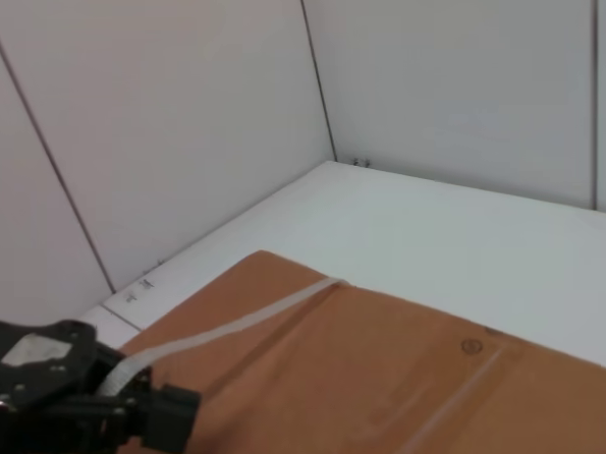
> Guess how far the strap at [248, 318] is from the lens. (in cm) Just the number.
65.1
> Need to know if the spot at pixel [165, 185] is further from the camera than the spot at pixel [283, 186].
No
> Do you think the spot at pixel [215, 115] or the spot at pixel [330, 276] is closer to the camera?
spot at pixel [330, 276]
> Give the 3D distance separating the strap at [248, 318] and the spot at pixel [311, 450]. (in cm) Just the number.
19.2
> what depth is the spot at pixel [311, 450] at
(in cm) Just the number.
49.0
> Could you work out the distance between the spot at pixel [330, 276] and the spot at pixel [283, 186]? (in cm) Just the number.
26.1
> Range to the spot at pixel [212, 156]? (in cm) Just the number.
82.1
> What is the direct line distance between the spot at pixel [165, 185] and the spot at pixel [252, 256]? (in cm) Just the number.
14.5
